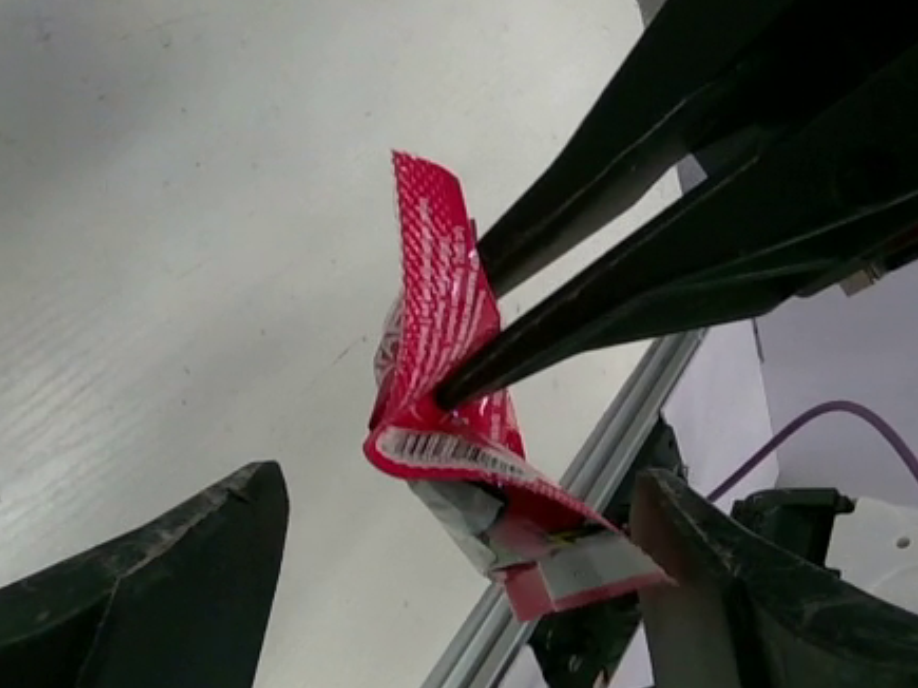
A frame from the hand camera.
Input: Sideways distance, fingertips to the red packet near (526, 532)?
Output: Right 1.2cm.
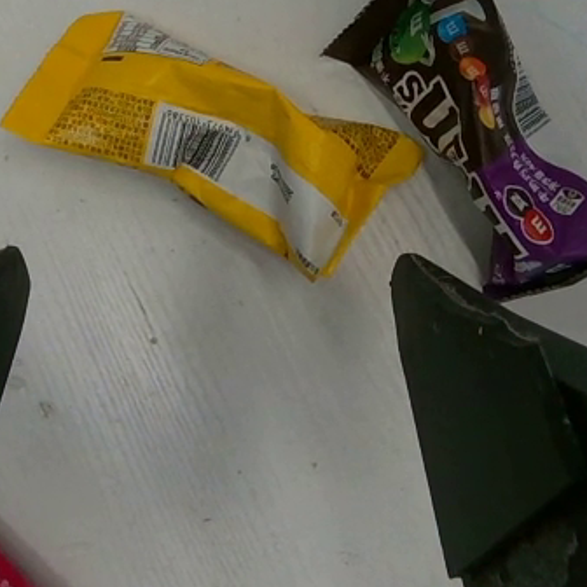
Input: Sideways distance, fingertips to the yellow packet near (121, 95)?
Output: Left 3.3cm.
